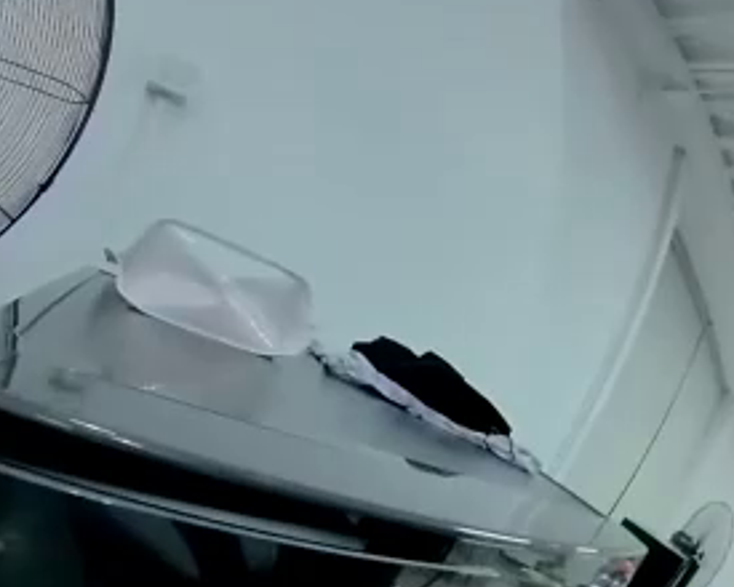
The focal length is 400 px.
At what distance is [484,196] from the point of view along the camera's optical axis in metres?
1.21

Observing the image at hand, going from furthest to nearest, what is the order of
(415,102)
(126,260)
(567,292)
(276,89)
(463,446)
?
(567,292), (415,102), (276,89), (463,446), (126,260)

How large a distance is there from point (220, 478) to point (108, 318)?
0.17 m

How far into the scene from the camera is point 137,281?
0.965 ft

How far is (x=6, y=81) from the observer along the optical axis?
0.42 m

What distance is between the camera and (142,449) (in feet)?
0.34

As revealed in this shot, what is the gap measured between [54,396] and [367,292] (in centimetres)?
94.4

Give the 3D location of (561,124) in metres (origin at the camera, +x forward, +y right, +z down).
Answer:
(1.371, 0.655, -0.565)

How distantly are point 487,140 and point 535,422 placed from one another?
3.372 feet

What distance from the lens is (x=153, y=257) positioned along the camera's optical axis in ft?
0.99

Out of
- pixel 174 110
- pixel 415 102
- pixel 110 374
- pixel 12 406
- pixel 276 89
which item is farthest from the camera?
pixel 415 102

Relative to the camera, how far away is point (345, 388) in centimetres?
40.2

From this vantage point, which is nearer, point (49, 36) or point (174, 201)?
point (49, 36)

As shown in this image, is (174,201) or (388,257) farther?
(388,257)

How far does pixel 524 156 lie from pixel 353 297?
721 mm

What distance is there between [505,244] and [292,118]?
28.68 inches

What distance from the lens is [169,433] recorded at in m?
0.12

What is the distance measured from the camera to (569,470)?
70.45 inches

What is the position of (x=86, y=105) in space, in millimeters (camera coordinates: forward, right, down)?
(484, -374, -298)

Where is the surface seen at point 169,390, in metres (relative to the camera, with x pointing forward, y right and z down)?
(0.152, -0.082, 0.039)

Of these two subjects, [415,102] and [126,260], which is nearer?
[126,260]

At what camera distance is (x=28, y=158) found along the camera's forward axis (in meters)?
0.45

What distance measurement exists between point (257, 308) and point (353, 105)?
766 mm
